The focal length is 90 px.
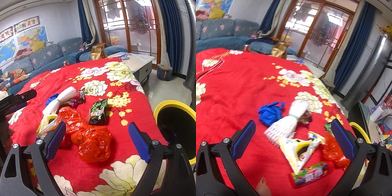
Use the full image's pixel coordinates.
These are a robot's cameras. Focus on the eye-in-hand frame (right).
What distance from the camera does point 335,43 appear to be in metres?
1.852

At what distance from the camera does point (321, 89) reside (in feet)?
1.508

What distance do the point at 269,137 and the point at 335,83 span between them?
6.561 feet

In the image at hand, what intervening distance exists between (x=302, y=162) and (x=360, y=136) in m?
0.531

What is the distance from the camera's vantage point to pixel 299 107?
22.5 cm

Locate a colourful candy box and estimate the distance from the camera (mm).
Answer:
(310, 173), 121 mm

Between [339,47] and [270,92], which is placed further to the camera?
[339,47]

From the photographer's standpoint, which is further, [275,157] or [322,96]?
[322,96]

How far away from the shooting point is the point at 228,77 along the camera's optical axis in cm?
26.0

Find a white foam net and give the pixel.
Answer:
(283, 126)

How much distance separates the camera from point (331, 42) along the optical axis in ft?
6.270

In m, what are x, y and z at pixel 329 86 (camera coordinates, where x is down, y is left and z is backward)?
(-0.210, -0.690, -1.706)

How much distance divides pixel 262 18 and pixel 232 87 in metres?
3.182

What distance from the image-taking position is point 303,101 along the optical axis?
0.246m

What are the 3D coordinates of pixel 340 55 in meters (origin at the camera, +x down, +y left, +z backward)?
(-0.867, -0.968, -1.607)

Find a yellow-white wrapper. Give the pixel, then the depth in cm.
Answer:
[298, 150], 15.2 cm

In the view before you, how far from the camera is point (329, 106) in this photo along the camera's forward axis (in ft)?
1.180

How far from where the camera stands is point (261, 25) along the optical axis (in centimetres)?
182.5

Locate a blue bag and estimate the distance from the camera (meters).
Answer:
[269,113], 0.202 meters

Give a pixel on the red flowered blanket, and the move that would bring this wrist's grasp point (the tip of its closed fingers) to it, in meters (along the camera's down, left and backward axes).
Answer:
(232, 78), offset (-0.099, 0.210, -0.133)

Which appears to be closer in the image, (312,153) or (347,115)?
(312,153)

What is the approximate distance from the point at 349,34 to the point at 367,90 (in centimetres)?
120.3
